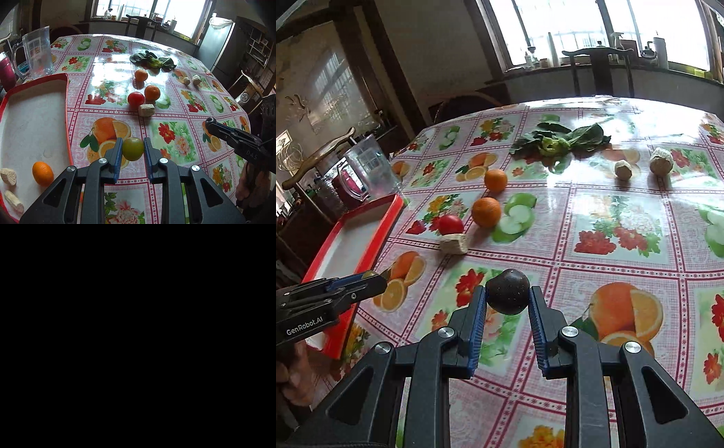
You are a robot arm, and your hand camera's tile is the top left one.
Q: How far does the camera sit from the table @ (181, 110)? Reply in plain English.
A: I'd say 24.4 cm.
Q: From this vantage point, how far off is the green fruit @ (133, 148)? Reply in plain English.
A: 10.9 cm from the camera.
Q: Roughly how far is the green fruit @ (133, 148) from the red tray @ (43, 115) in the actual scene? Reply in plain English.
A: It comes to 18.4 cm.
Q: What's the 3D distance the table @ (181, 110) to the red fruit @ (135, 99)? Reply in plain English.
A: Looks like 12.5 cm.
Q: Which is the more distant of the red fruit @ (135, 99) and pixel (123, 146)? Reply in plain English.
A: The red fruit @ (135, 99) is deeper.
